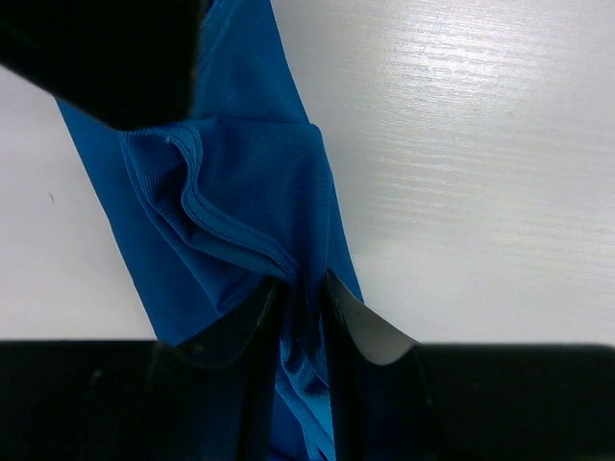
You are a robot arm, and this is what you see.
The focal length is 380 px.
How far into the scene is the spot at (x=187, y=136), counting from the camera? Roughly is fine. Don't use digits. Thirteen centimetres
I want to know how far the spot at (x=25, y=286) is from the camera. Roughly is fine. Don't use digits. Nineteen centimetres
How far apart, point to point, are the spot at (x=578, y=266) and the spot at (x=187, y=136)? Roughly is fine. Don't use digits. Seventeen centimetres
